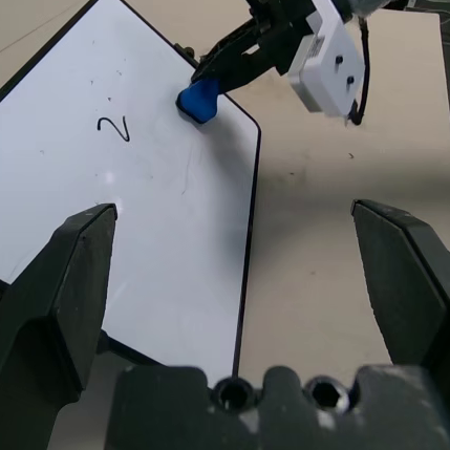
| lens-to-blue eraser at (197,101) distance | 339 millimeters |
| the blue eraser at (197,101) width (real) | 33 millimeters |
